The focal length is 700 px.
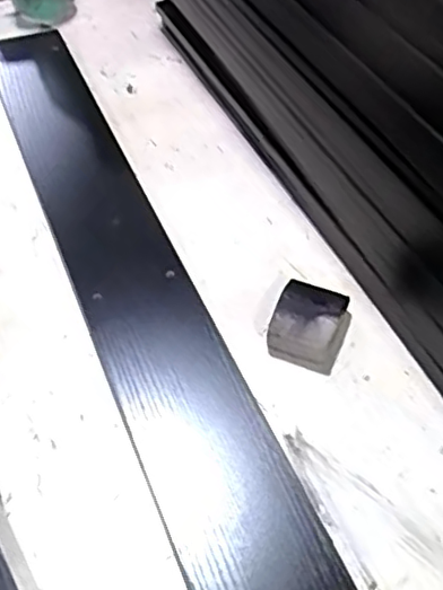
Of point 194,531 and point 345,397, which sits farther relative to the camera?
point 345,397

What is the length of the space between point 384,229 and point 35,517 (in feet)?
1.116

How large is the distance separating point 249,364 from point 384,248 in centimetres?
14.7

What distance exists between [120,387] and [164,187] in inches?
9.51

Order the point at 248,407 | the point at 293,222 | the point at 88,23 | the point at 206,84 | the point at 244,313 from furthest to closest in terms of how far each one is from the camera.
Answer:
the point at 88,23
the point at 206,84
the point at 293,222
the point at 244,313
the point at 248,407

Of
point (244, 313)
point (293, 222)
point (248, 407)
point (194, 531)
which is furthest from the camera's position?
point (293, 222)

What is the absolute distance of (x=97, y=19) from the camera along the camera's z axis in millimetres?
946

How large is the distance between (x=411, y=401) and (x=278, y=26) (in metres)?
0.336

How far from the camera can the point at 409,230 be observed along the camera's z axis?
522 mm

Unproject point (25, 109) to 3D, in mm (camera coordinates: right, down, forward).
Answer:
(-223, -212, 797)

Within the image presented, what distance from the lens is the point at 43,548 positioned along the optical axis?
48.2cm

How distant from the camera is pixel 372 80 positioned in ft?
1.619

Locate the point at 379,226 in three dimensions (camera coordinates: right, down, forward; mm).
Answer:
(128, -56, 560)

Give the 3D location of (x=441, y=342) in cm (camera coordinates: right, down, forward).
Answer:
(16.8, 3.6, 52.9)

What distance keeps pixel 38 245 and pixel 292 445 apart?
1.028 ft

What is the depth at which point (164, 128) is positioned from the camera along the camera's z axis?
787mm

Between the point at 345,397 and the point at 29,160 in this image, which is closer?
the point at 345,397

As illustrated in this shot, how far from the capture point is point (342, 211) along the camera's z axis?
0.611 metres

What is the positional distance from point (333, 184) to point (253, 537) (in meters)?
0.307

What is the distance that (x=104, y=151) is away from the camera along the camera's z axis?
750mm

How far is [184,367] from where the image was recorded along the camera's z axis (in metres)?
0.563

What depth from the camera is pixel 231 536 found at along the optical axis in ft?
1.561

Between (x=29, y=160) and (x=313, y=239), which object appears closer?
(x=313, y=239)
